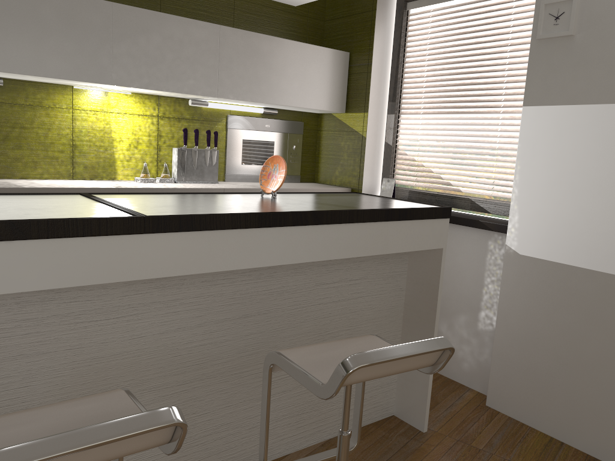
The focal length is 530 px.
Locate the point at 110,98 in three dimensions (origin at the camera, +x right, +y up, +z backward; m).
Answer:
(-1.19, 0.80, -3.22)

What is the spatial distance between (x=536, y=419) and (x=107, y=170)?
9.25ft

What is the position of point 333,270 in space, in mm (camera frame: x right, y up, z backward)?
(117, -179, -2381)

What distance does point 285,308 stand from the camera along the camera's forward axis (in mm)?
2247

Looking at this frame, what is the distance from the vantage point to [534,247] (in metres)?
2.72

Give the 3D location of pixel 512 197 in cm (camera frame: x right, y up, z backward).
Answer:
(108, 18, -280)

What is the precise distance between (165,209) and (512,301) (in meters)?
1.93

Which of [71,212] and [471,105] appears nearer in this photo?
[71,212]

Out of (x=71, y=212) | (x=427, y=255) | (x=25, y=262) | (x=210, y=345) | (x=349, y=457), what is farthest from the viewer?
(x=427, y=255)

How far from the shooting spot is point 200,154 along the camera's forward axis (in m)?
3.48

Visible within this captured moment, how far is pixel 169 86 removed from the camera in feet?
10.2

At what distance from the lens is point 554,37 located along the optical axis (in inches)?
101

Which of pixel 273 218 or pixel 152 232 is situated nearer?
pixel 152 232

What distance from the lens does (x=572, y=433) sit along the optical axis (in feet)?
8.55

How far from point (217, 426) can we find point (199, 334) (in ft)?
1.36

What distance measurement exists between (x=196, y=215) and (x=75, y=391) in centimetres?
71

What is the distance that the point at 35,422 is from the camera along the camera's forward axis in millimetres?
1158

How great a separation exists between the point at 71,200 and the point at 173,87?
4.65 feet

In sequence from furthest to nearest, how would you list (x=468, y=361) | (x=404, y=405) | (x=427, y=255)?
(x=468, y=361), (x=404, y=405), (x=427, y=255)

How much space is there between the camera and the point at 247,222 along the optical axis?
71.5 inches

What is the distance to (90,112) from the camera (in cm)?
317

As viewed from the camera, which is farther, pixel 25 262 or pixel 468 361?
pixel 468 361

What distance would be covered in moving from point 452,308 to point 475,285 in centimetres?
23
